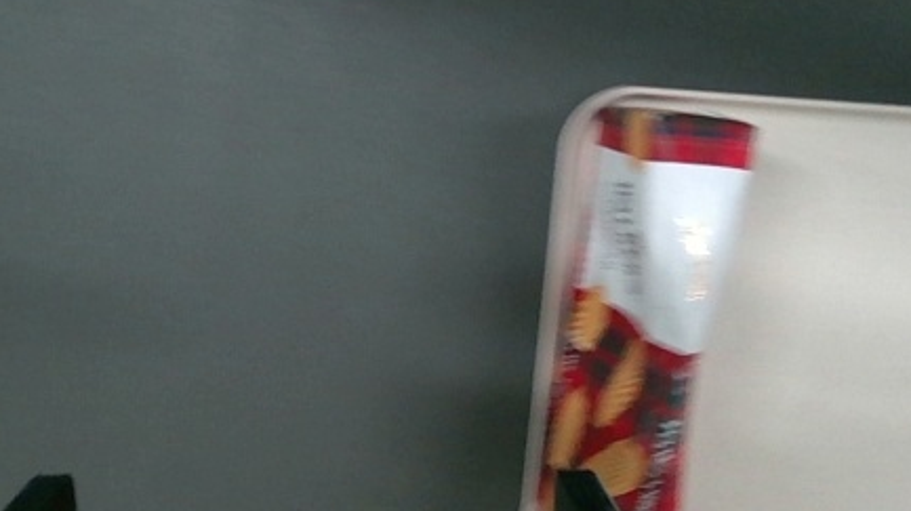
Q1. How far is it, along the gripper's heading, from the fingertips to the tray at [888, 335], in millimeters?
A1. Around 234 millimeters forward.

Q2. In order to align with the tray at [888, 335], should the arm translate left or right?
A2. It's right for the tray at [888, 335].

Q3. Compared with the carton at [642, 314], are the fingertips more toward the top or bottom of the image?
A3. The fingertips are nearer the bottom of the image than the carton at [642, 314].

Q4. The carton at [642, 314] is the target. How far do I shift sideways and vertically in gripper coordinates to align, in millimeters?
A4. Shift 137 millimeters to the right and 25 millimeters down.

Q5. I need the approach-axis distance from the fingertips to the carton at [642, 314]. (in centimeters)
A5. The carton at [642, 314] is 20.3 centimeters ahead.

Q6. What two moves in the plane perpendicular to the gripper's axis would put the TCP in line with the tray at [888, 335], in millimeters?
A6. The sideways and vertical offset from the gripper's axis to the tray at [888, 335] is 272 millimeters to the right and 45 millimeters down.

